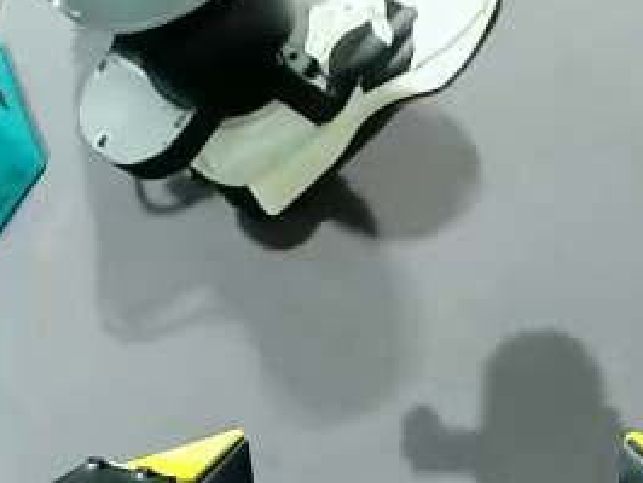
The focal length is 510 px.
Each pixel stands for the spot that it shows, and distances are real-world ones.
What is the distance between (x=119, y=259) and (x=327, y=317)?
0.198 meters

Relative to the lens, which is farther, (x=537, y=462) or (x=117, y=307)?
(x=117, y=307)

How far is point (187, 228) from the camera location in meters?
0.400

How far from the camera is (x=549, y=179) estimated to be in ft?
1.036

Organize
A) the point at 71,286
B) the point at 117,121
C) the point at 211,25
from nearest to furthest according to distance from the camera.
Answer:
the point at 211,25 → the point at 117,121 → the point at 71,286

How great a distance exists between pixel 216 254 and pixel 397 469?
200 mm

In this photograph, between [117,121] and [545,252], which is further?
[545,252]

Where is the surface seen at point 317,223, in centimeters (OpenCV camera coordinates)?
(-0.3, -1.3, 36.1)

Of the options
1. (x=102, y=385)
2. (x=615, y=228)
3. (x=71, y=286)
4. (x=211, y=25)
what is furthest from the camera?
(x=71, y=286)

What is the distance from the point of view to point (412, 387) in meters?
0.301

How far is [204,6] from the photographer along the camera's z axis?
0.190 meters

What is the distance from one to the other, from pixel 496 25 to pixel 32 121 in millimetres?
524

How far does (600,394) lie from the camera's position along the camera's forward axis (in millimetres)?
260

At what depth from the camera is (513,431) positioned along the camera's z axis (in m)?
0.272

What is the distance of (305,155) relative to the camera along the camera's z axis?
0.348 metres

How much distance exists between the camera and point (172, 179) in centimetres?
42.2

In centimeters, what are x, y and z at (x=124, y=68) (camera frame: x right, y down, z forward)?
(-10.0, -8.2, 22.8)

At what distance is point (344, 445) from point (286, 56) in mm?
228

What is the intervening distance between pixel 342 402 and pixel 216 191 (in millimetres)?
190

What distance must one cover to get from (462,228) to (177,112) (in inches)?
7.72

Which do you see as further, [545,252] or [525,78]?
[525,78]

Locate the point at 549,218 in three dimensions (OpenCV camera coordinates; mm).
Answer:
(146, -16, 307)

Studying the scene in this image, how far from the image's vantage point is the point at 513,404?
27.7 centimetres
